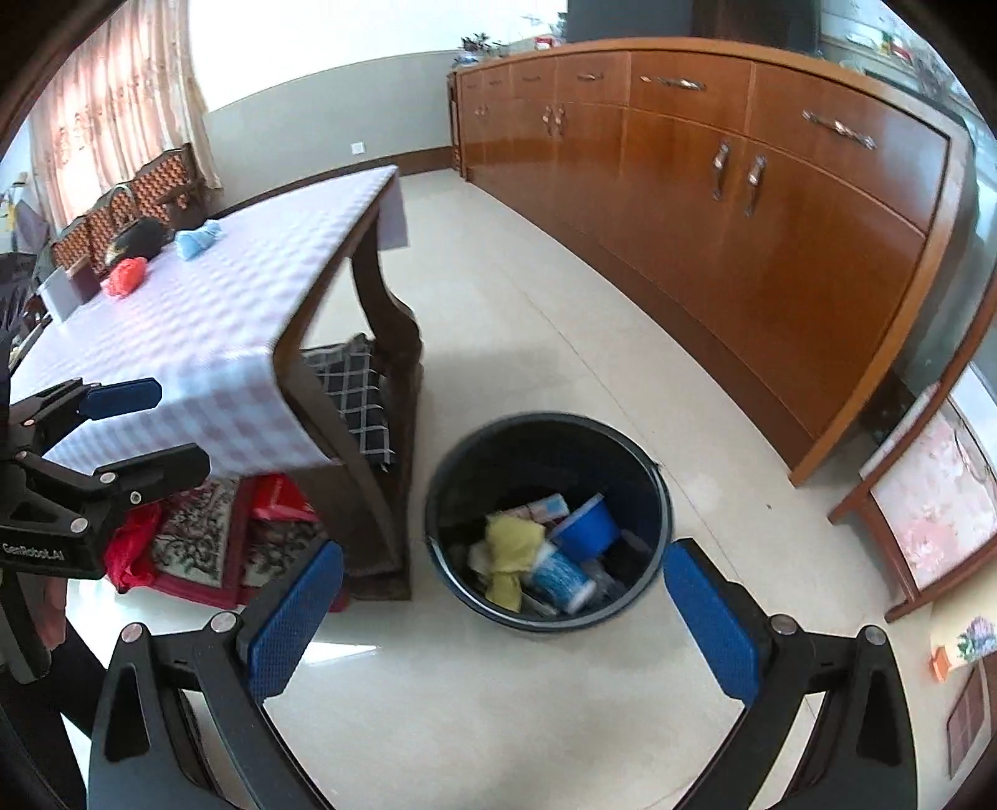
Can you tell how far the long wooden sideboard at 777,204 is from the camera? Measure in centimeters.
Looks like 45.8 cm.
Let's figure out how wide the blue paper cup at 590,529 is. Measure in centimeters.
Just about 7.4 cm.
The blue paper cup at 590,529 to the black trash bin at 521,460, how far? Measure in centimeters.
Straight line: 12.0 cm.
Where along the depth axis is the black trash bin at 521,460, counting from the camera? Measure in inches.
Looks like 18.5 in.
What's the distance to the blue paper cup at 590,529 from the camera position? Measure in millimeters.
429 mm or so.
